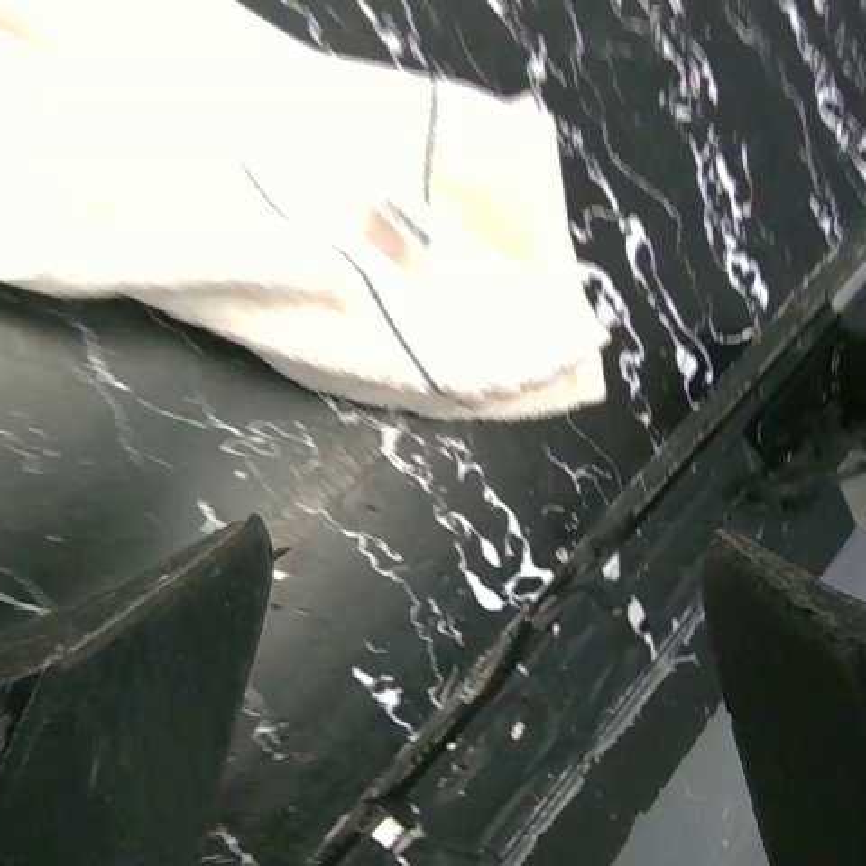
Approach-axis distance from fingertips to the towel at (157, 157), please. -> 17 cm.
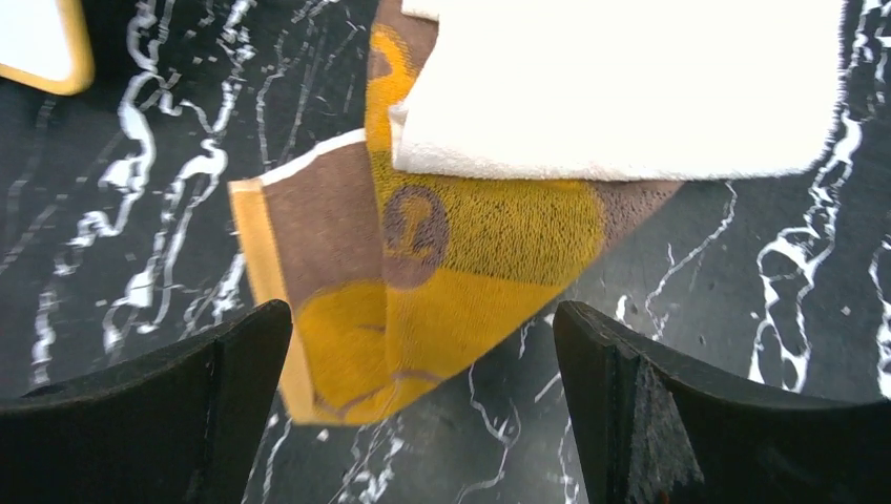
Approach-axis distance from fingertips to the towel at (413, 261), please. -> 4 cm.
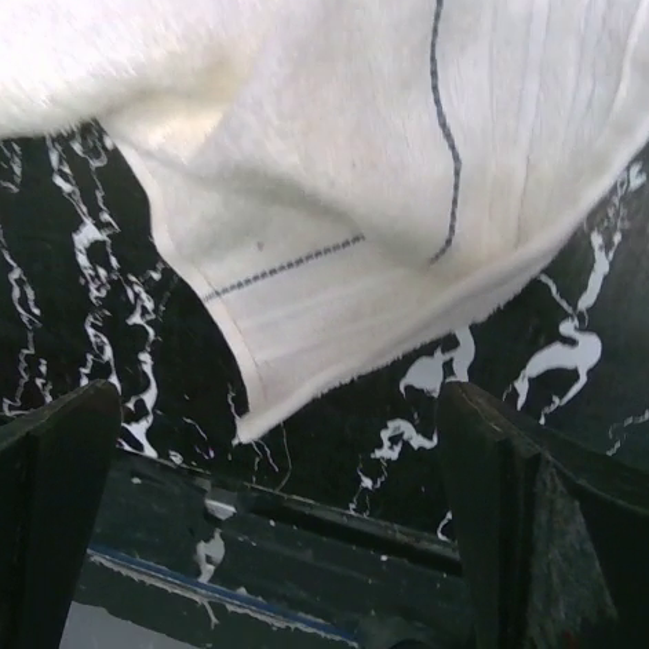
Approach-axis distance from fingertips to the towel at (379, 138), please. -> 6 cm.
